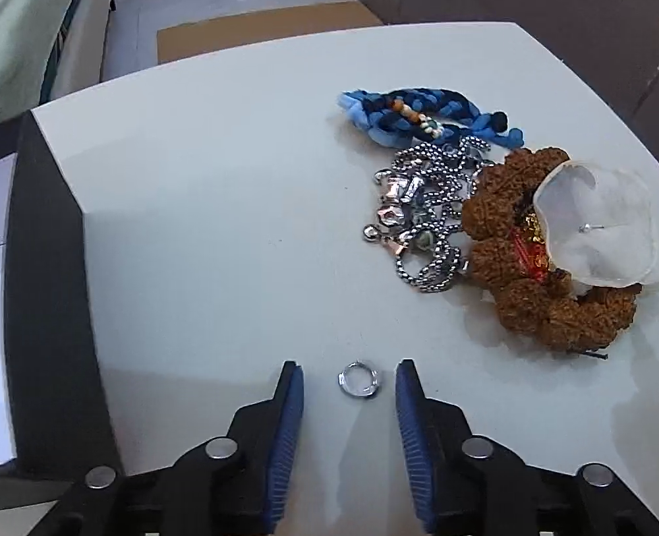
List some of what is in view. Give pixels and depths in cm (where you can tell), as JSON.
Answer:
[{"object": "small ring", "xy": [358, 378]}, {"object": "chain", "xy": [421, 217]}, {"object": "white table", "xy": [227, 217], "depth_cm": 16.0}, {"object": "box", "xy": [43, 309], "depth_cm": 9.2}, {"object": "bracelet", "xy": [544, 302]}]

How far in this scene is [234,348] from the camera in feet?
0.438

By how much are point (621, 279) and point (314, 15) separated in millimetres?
1285

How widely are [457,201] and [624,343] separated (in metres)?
0.099

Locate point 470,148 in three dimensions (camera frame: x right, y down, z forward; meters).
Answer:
(0.067, -0.057, 0.180)

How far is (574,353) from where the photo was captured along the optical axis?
0.452ft

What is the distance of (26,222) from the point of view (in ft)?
0.303

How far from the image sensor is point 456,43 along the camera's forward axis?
24.4cm

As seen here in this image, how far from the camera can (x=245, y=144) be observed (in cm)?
18.1

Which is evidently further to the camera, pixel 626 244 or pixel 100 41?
pixel 100 41

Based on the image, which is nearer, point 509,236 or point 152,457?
point 152,457

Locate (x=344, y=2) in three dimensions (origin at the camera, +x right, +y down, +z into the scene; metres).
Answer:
(0.042, -0.916, 1.182)

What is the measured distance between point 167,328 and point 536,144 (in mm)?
205

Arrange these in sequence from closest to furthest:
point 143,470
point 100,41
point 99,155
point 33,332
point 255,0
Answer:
point 33,332
point 143,470
point 99,155
point 100,41
point 255,0

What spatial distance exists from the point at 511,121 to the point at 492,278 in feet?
0.408

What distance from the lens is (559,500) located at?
6.3 cm

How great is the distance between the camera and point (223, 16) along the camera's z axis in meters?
1.097

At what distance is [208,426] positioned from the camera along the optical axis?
0.391 feet
